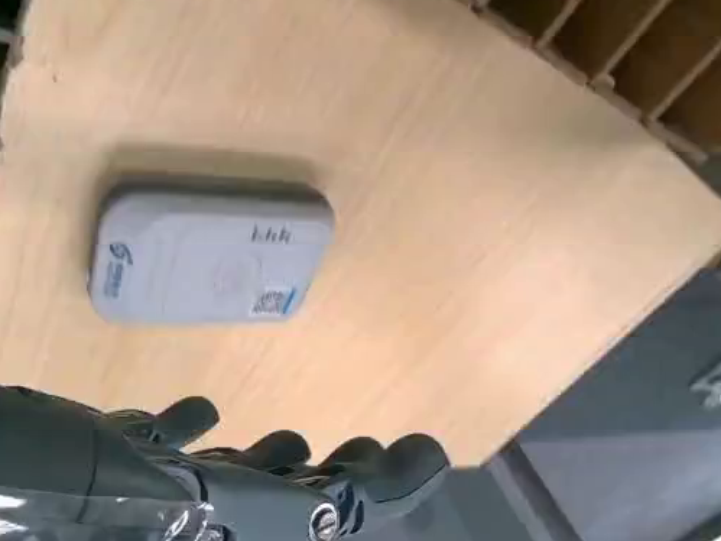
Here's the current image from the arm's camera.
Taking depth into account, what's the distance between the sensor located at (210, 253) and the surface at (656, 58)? Around 21.4 centimeters, point to point.
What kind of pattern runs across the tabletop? It has a light wood-grain pattern.
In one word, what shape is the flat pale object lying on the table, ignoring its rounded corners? Rectangular
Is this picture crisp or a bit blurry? A bit blurry
